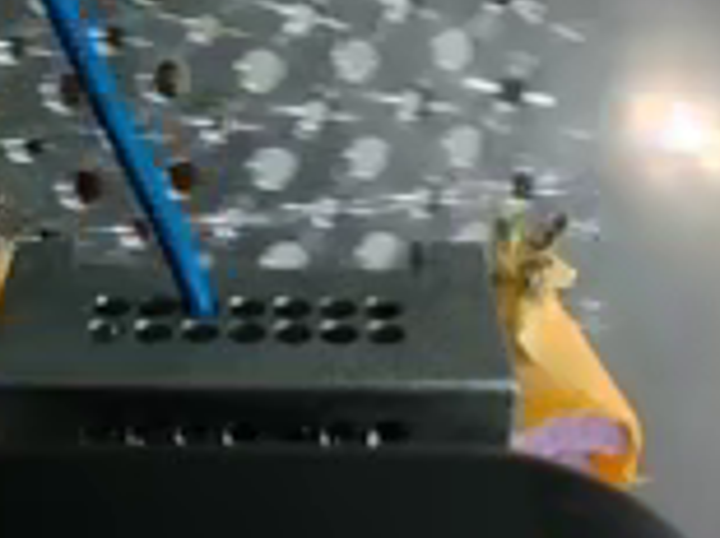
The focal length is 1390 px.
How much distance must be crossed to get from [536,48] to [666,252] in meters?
0.05

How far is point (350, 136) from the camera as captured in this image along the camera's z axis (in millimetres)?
288

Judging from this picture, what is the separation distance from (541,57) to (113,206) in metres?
0.09

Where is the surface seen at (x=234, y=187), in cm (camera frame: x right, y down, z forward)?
(-2.6, -1.7, 28.8)

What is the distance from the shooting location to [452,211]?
0.959 feet

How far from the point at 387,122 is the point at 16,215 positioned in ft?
0.26

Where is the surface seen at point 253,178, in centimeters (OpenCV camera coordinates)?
(-2.2, -1.9, 28.8)

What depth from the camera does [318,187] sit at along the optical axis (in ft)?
0.95

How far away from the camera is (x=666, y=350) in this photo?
30.0 cm

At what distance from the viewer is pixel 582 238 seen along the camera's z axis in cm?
29.5

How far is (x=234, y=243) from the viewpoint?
0.29 meters

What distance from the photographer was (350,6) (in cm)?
28.4

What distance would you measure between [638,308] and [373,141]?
66mm

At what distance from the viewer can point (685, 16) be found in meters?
0.29

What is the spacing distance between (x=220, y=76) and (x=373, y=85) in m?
0.03

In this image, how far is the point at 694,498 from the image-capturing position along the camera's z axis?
0.30 meters

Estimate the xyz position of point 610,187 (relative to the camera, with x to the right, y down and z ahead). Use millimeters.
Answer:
(52, -17, 294)
